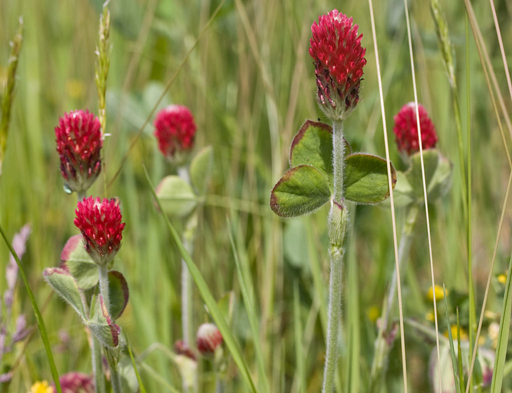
the hairy green stem at (391, 298) how wide
In centimetres, please.
0.3 cm.
From this photo, how wide is the crimson clover flower head at (337, 63) in centimetres?
1.6 cm.
how long is the crimson clover flower head at (337, 63)
In centimetres, please.
3.5 cm.
Let's figure out how wide the grass blade at (208, 298) is. In centimetres, please.
0.3 cm.
Depth of the crimson clover flower head at (337, 63) from the viewer in centimetres?
25.9 cm.
